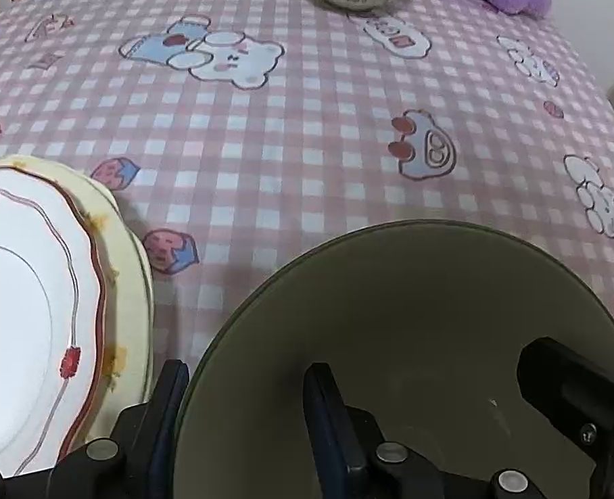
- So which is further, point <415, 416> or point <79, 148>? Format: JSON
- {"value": "point <79, 148>"}
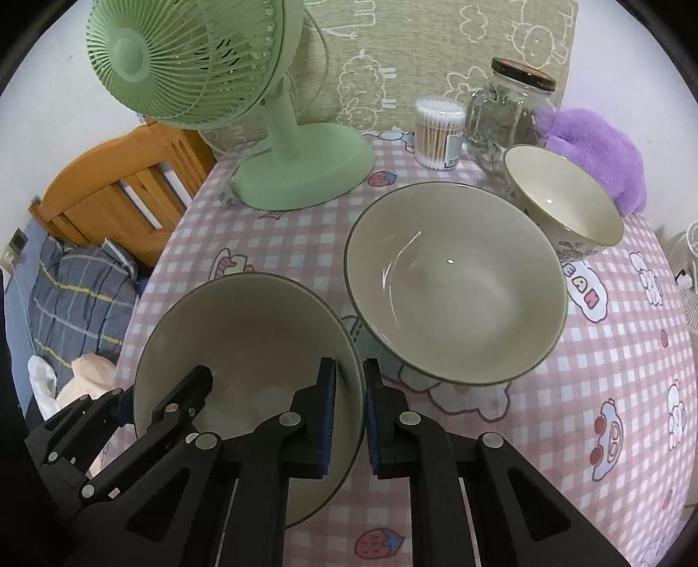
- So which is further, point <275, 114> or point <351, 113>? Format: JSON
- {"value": "point <351, 113>"}
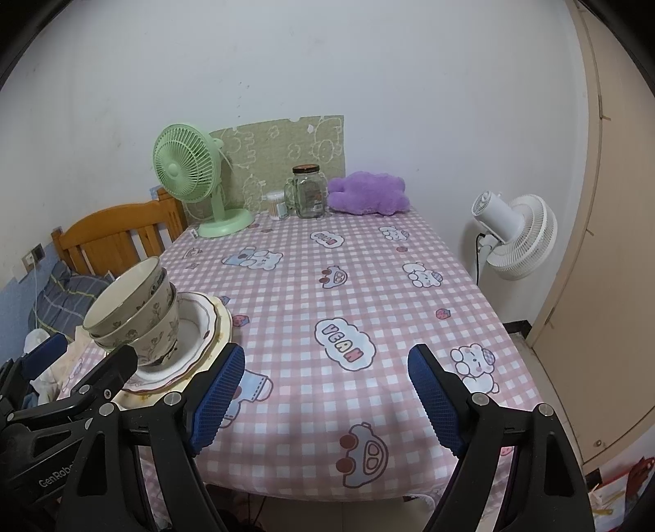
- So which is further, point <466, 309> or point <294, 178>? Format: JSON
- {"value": "point <294, 178>"}
